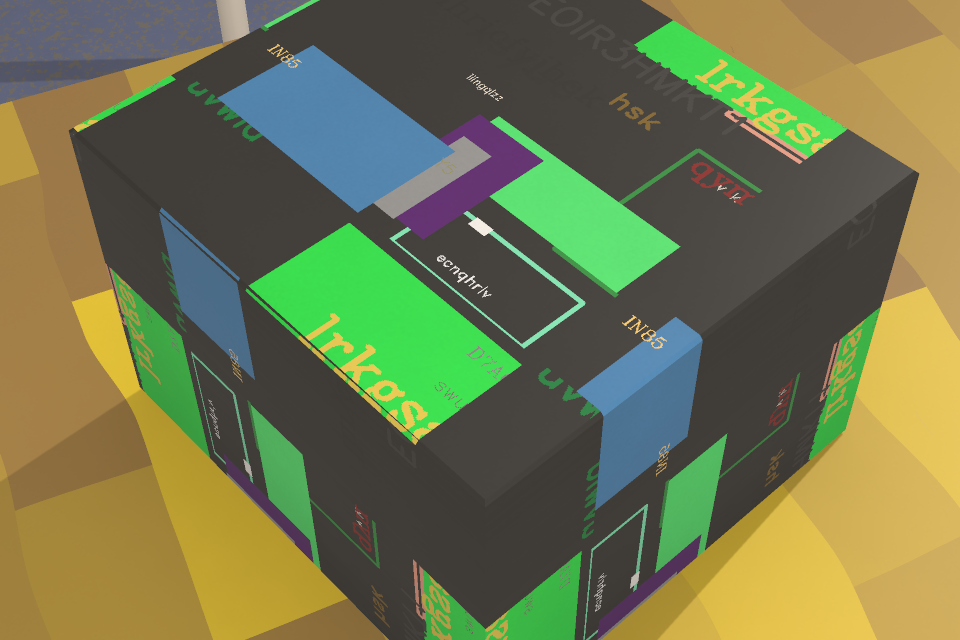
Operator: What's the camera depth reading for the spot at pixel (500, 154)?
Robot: 0.305 m
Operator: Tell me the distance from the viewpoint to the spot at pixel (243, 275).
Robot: 0.284 m
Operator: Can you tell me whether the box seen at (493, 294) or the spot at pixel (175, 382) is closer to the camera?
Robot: the box seen at (493, 294)
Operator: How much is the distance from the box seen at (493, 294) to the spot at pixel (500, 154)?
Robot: 0.037 m
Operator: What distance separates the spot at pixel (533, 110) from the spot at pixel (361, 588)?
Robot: 0.107 m
